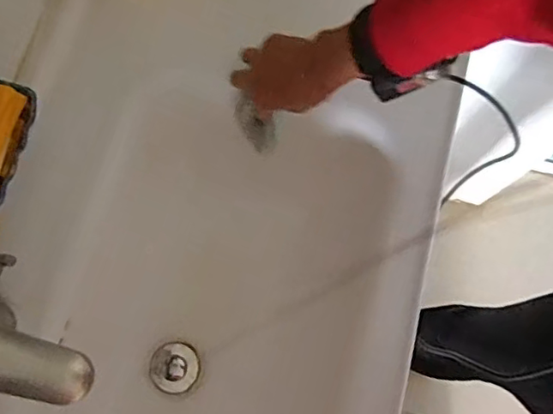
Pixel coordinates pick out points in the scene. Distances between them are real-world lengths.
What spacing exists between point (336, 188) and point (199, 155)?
176 mm

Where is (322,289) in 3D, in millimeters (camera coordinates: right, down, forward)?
(59, 104, 729)

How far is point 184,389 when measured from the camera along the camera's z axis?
0.69 m

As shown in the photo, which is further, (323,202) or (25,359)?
(323,202)

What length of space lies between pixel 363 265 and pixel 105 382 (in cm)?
34.3

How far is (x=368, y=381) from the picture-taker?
70.2cm

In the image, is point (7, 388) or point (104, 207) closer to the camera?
point (7, 388)

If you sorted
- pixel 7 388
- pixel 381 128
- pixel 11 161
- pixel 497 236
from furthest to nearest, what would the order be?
pixel 497 236, pixel 381 128, pixel 11 161, pixel 7 388

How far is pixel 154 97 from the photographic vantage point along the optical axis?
68.6 centimetres

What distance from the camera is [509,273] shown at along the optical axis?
1.50 m

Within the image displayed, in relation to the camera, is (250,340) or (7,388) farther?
(250,340)

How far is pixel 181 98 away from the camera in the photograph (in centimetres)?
69.0

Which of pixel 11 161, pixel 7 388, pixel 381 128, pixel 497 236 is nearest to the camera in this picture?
pixel 7 388

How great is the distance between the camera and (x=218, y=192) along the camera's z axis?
0.72 metres

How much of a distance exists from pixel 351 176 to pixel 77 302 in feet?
1.19

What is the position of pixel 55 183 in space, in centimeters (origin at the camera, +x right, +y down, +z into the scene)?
(-26.3, -2.7, 67.4)

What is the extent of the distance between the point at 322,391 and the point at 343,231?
19.6 cm

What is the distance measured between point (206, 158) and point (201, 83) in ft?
0.30

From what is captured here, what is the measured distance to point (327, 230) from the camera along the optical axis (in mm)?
727

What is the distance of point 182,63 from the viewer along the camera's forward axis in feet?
2.21

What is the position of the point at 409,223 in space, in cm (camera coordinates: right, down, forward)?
(16.3, 2.0, 70.8)

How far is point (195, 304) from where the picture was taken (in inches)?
28.35

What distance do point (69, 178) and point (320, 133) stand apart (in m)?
0.30
